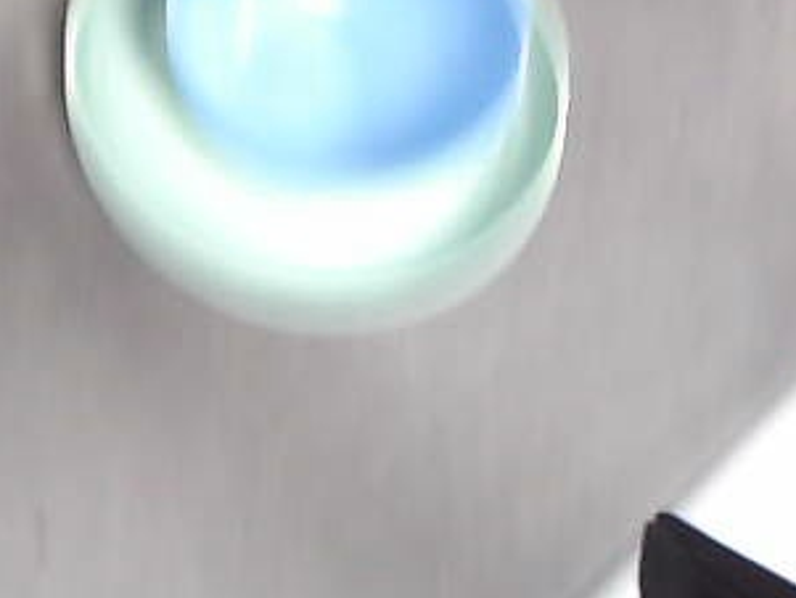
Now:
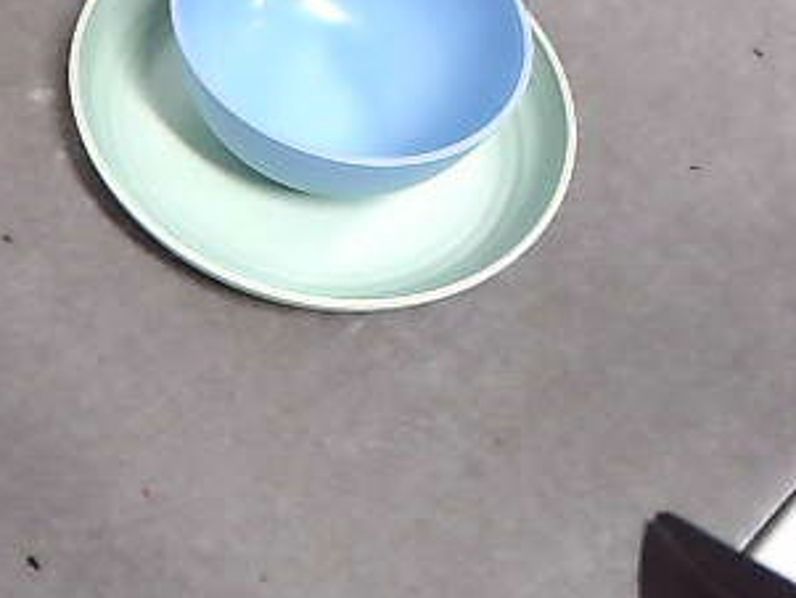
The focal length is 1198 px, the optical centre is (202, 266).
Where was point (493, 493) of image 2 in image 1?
[461, 478]
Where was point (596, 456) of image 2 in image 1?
[557, 439]
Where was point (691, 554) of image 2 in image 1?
on the gripper
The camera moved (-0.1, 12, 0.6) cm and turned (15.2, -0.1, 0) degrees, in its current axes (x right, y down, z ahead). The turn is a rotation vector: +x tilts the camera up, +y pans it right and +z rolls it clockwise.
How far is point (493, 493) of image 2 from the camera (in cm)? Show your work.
Match in image 1: (461, 478)
Lens distortion: small
With the camera's turn undone = (461, 478) rotated by (-15.2, 0.1, 0) degrees = (486, 831)
Parallax in y = 831 - 493 = 338 px
Pixels from centre = 831 - 266 = 565 px
Depth = (focal length * move down - pixels from centre * move ahead) / parallax = (1198 * 12 - 565 * 0.6) / 338 = (14376 - 339) / 338 = 14037 / 338 = 41.5 cm
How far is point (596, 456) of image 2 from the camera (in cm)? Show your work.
Match in image 1: (557, 439)
Lens distortion: small
With the camera's turn undone = (557, 439) rotated by (-15.2, 0.1, 0) degrees = (587, 785)
Parallax in y = 785 - 456 = 329 px
Pixels from centre = 785 - 266 = 519 px
Depth = (focal length * move down - pixels from centre * move ahead) / parallax = (1198 * 12 - 519 * 0.6) / 329 = (14376 - 311.4) / 329 = 14064.6 / 329 = 42.7 cm
